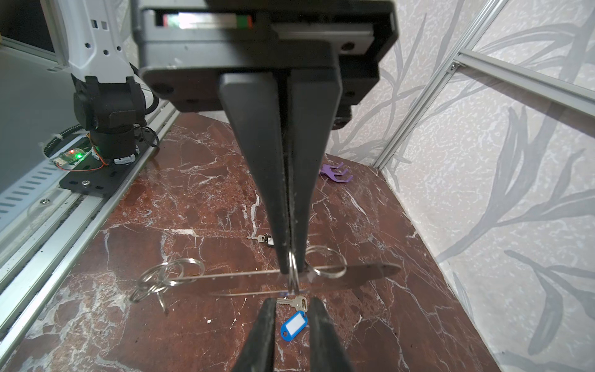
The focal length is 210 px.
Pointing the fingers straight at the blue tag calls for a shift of 0.006 m right and 0.224 m down.
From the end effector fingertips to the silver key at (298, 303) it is 0.274 m.
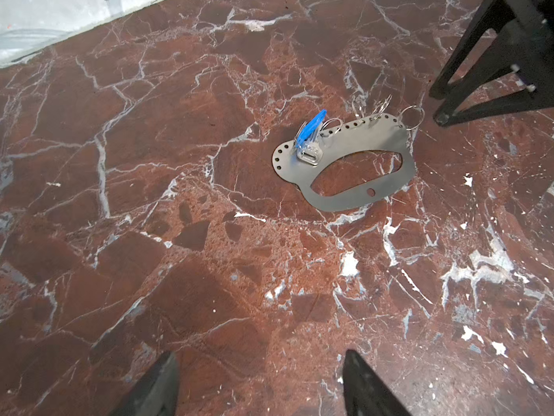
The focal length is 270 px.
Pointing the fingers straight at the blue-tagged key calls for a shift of 0.055 m right and 0.044 m up.
